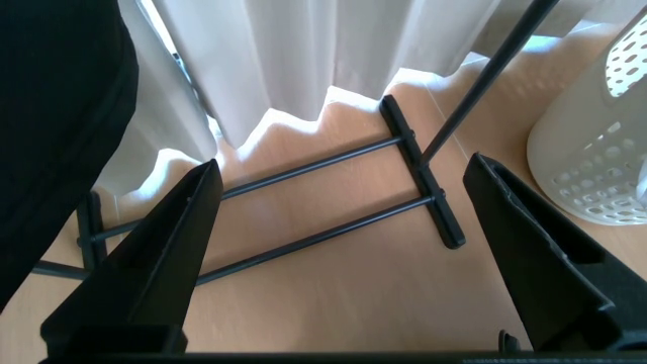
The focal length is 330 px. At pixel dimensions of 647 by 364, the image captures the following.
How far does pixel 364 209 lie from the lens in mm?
786

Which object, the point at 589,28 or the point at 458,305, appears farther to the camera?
the point at 589,28

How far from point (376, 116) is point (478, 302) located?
20.04 inches

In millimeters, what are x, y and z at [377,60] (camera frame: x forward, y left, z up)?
(740, -129, 271)

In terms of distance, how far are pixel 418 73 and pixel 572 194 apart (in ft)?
1.605

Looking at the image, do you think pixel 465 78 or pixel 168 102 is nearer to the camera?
pixel 168 102

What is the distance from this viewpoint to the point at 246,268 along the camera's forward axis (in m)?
0.731

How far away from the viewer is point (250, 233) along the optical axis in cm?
76.2

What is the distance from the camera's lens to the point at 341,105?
900 millimetres

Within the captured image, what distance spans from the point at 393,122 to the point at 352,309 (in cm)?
46.7

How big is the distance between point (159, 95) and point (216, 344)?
494 mm

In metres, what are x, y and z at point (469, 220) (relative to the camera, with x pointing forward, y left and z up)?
(0.780, -0.354, -0.094)

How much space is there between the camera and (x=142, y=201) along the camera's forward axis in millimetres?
793

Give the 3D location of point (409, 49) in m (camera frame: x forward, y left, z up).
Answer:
(0.836, -0.227, 0.335)

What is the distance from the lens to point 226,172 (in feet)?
2.697

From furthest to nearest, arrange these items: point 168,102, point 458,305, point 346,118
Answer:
point 346,118
point 458,305
point 168,102

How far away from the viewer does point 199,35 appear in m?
0.491

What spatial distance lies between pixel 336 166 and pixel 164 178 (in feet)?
1.396

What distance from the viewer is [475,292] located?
718mm

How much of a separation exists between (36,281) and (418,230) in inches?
33.67

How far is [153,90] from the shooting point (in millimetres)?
539

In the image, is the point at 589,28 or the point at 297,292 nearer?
the point at 297,292

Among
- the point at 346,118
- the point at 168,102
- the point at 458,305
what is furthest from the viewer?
the point at 346,118
